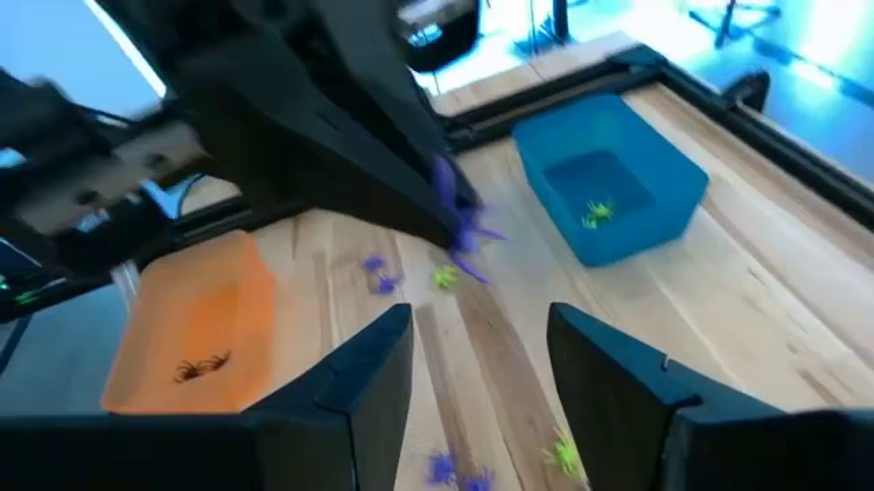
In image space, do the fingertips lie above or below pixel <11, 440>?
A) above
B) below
A)
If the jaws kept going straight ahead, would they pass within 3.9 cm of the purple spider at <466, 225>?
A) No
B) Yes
B)
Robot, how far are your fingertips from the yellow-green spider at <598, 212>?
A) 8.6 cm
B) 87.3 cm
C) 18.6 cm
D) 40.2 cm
D)
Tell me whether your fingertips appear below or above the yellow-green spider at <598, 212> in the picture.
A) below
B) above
A)
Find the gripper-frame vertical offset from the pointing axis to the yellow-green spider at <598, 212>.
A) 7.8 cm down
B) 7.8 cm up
A)
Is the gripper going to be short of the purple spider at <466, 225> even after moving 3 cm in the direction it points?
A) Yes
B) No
B)
